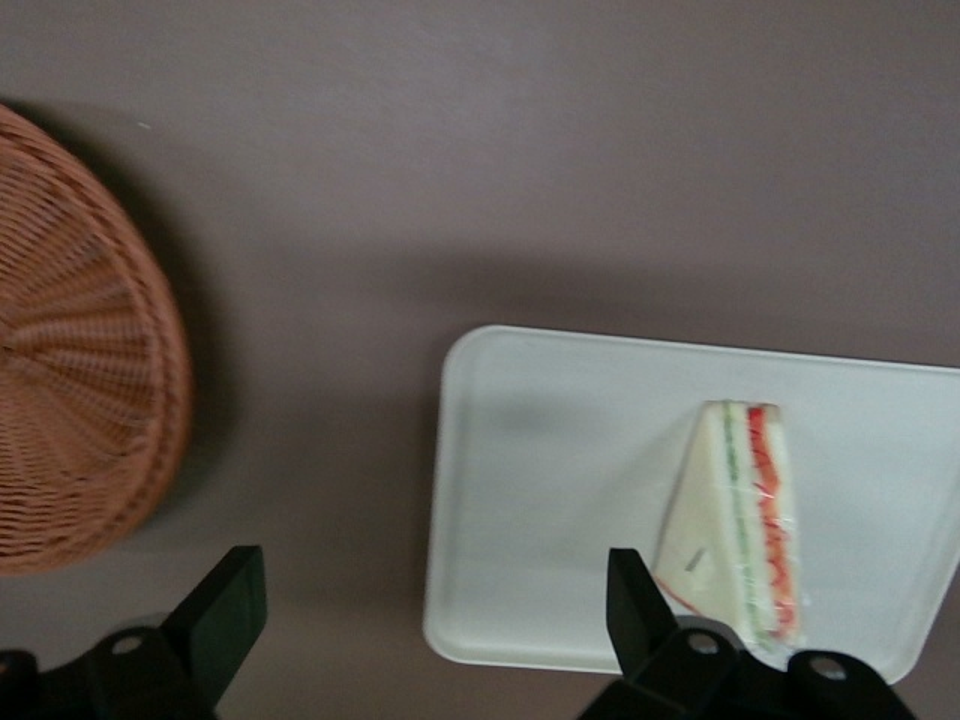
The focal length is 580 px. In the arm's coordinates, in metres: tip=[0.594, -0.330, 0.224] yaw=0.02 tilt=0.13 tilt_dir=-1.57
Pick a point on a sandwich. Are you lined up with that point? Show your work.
Sandwich: pixel (735, 519)
Going straight down, the gripper lands at: (463, 353)
Error right in the picture ≈ 0.163 m
Error up in the picture ≈ -0.093 m
Picture right, in the arm's axes = (cos(yaw), sin(yaw)) = (cos(0.02), sin(0.02)) = (1.000, 0.020)
Picture up, in the arm's axes = (-sin(yaw), cos(yaw)) = (-0.020, 1.000)
Move = error right * picture right + error up * picture up = 0.163 * (1.000, 0.020) + (-0.093) * (-0.020, 1.000) = (0.165, -0.090) m
Goal = tip + move = (0.594, -0.330) + (0.165, -0.090) = (0.759, -0.420) m
Length of the move = sqrt(0.165^2 + (-0.090)^2) = 0.188 m
Lined up (within 0.02 m)? 0.188 >= 0.02, so no
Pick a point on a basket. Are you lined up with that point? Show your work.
Basket: pixel (77, 420)
Going straight down, the gripper lands at: (463, 353)
Error right in the picture ≈ -0.249 m
Error up in the picture ≈ -0.040 m
Picture right, in the arm's axes = (cos(yaw), sin(yaw)) = (cos(0.02), sin(0.02)) = (1.000, 0.020)
Picture up, in the arm's axes = (-sin(yaw), cos(yaw)) = (-0.020, 1.000)
Move = error right * picture right + error up * picture up = -0.249 * (1.000, 0.020) + (-0.040) * (-0.020, 1.000) = (-0.248, -0.045) m
Goal = tip + move = (0.594, -0.330) + (-0.248, -0.045) = (0.346, -0.375) m
Length of the move = sqrt((-0.248)^2 + (-0.045)^2) = 0.252 m
Lined up (within 0.02 m)? 0.252 >= 0.02, so no
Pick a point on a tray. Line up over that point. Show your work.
Tray: pixel (555, 495)
Going straight down, the gripper lands at: (463, 353)
Error right in the picture ≈ 0.062 m
Error up in the picture ≈ -0.105 m
Picture right, in the arm's axes = (cos(yaw), sin(yaw)) = (cos(0.02), sin(0.02)) = (1.000, 0.020)
Picture up, in the arm's axes = (-sin(yaw), cos(yaw)) = (-0.020, 1.000)
Move = error right * picture right + error up * picture up = 0.062 * (1.000, 0.020) + (-0.105) * (-0.020, 1.000) = (0.064, -0.104) m
Goal = tip + move = (0.594, -0.330) + (0.064, -0.104) = (0.658, -0.434) m
Length of the move = sqrt(0.064^2 + (-0.104)^2) = 0.122 m
Already lined up (within 0.02 m)? 0.122 >= 0.02, so no
